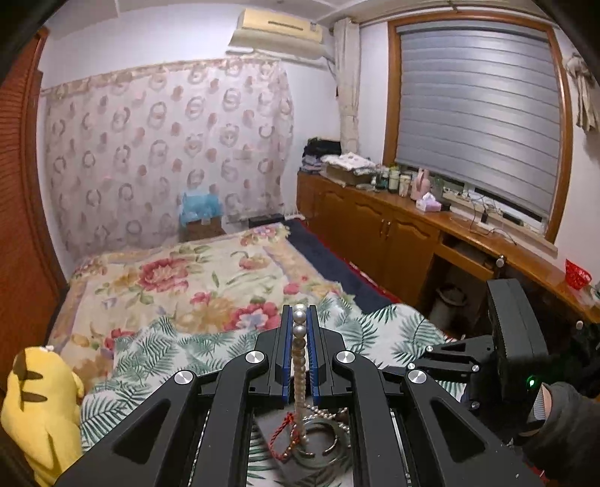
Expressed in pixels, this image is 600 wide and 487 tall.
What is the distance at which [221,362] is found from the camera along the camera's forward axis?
0.58m

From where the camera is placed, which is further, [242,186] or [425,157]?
[242,186]

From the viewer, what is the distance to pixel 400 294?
1.48 metres

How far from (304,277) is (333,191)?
41.58 inches

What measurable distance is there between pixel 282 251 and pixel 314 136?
1.48 meters

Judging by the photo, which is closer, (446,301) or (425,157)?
(446,301)

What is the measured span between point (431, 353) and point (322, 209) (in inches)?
75.72

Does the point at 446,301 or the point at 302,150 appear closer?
the point at 446,301

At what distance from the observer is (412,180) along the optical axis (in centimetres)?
151.3

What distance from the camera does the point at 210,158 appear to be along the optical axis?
5.735ft

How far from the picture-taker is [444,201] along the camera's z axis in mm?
1406

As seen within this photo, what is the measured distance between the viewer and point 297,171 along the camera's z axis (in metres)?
2.23

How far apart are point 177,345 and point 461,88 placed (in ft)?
7.08

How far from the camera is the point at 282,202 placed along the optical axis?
2.25 meters

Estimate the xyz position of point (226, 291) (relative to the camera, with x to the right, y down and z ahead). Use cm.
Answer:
(-30.6, 15.3, 92.5)

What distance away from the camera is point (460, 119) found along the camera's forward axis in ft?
3.74

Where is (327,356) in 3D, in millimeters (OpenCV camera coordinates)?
(11, 40, 84)

